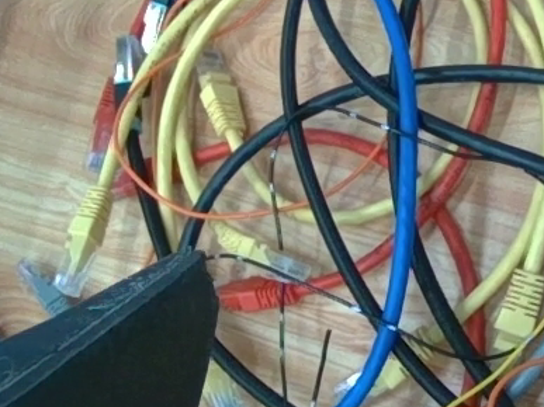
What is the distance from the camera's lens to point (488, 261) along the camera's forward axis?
0.318m

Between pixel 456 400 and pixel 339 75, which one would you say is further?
pixel 339 75

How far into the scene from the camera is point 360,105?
358 mm

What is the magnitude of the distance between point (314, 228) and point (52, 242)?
0.134 m

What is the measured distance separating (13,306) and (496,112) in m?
0.237

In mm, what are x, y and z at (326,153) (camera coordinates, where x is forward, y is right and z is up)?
(366, 23, 20)

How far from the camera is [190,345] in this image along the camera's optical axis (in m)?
0.145

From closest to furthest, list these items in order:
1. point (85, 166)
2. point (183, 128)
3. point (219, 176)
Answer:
point (219, 176) < point (183, 128) < point (85, 166)

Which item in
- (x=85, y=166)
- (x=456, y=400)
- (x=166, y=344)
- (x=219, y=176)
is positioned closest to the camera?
(x=166, y=344)

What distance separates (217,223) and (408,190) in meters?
0.086

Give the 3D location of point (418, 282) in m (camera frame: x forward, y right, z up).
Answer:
(0.310, 0.051, -0.027)

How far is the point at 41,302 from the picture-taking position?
0.420 meters

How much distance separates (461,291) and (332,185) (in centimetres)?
7.0

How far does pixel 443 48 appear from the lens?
345 millimetres

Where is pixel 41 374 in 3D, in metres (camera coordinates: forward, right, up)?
(0.102, -0.023, -0.018)

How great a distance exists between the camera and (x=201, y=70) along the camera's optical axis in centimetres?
40.0

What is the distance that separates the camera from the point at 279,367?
357 mm

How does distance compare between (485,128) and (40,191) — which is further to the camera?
(40,191)

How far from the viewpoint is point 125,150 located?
15.60 inches

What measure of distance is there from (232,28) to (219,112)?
0.146 feet

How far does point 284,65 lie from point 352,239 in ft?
0.235

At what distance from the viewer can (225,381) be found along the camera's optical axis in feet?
1.200

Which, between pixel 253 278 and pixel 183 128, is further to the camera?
pixel 183 128
